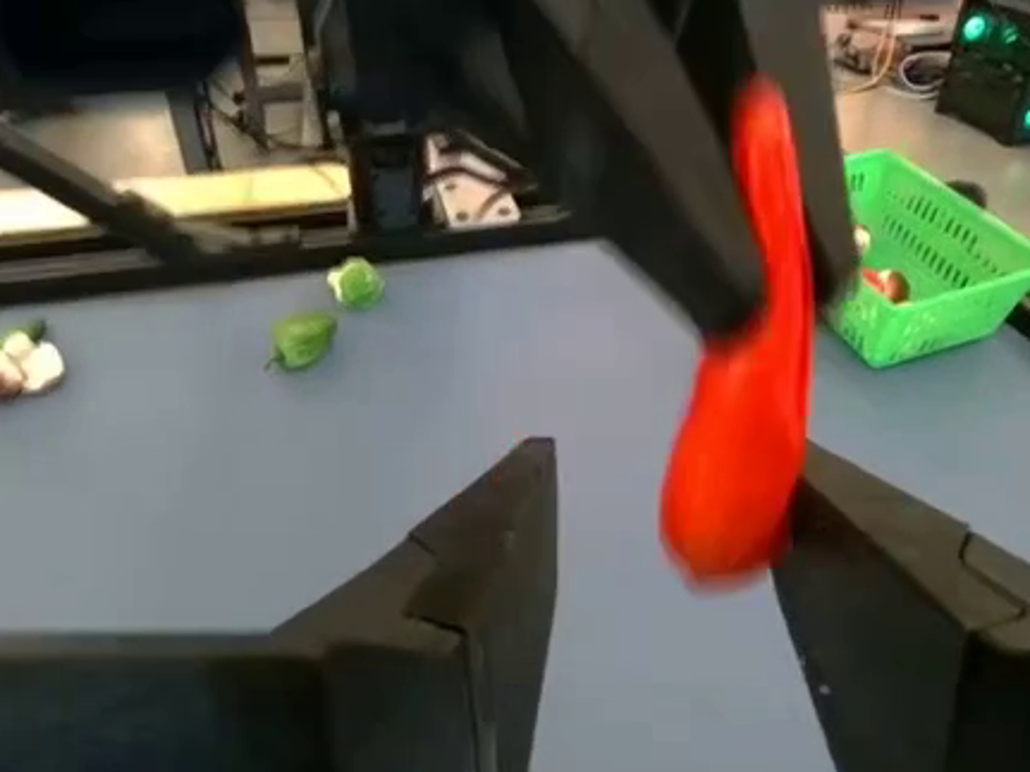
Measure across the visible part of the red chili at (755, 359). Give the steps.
True size ≈ 5.0 cm
Endpoints: (713, 587), (795, 143)
Apparent size = √((795 − 713)² + (587 − 143)²) = 452 px
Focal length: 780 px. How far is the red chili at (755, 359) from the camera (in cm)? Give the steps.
Depth = focal length × true size / apparent size = 780 × 5.0 / 452 = 8.6 cm
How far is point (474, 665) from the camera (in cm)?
6.1
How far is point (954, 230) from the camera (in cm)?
48.2
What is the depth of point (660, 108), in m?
0.082
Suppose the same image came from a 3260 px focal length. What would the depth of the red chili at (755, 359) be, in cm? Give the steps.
Depth = focal length × true size / apparent size = 3260 × 5.0 / 452 = 36.1 cm
